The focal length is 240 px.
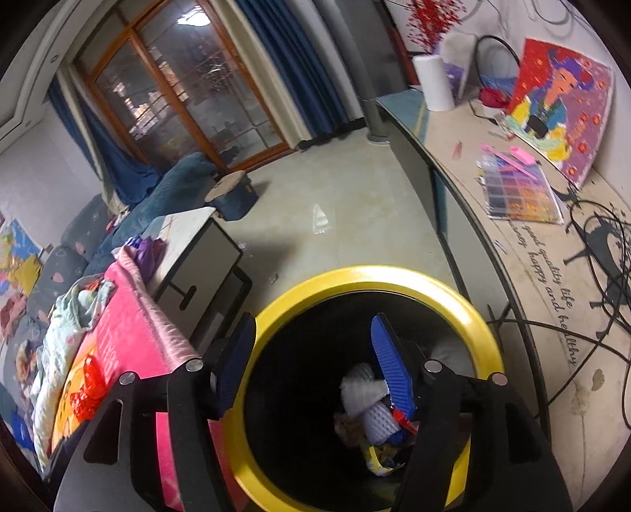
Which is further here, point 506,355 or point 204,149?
point 204,149

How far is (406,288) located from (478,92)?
2.786 ft

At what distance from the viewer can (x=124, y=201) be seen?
188.6 cm

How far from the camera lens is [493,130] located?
435 millimetres

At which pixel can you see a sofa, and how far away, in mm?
(158, 192), 1561 mm

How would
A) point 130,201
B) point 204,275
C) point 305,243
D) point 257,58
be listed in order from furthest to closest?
1. point 130,201
2. point 257,58
3. point 305,243
4. point 204,275

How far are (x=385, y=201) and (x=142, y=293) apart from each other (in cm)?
106.0

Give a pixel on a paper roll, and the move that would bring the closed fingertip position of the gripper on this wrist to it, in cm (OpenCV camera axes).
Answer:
(433,83), offset (37.4, -58.4, 40.9)

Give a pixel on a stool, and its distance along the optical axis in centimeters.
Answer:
(233, 192), 148.2 centimeters

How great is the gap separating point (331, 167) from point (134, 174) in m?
2.095

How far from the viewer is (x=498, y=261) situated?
267 millimetres

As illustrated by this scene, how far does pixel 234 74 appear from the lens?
1.629 metres

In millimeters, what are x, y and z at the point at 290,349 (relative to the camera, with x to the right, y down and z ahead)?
(-28, 113, 286)

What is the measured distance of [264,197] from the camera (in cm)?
168.0

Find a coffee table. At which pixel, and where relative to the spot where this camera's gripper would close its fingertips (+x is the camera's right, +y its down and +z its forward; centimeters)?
(197, 243), offset (-42.6, -9.0, 68.8)

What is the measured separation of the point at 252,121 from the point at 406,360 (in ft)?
7.976

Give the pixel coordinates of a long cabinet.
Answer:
(532, 243)

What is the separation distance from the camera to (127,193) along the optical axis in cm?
189.7

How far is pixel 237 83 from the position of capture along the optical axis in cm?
170.2

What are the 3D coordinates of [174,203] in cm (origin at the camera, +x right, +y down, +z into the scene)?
(-106.4, -42.3, 159.5)

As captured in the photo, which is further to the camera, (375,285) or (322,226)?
(322,226)

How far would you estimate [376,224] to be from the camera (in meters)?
1.043
